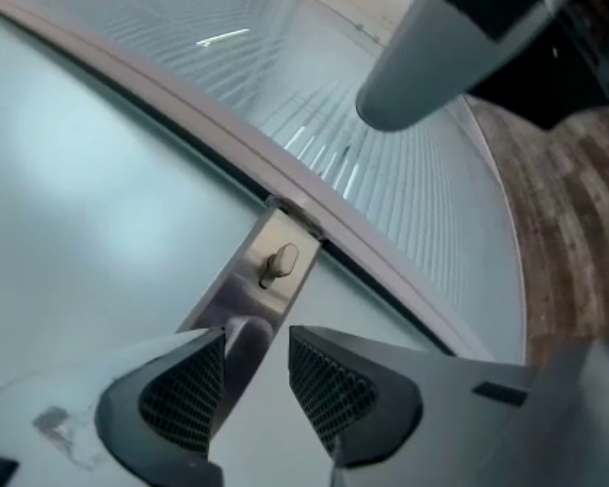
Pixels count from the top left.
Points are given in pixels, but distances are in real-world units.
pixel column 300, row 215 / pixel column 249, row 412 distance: 7.6 inches
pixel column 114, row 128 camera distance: 6.1 inches
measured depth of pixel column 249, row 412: 6.7 inches
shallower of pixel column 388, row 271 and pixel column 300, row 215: pixel column 300, row 215
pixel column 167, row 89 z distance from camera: 7.1 inches
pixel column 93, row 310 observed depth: 4.7 inches
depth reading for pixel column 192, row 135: 7.5 inches
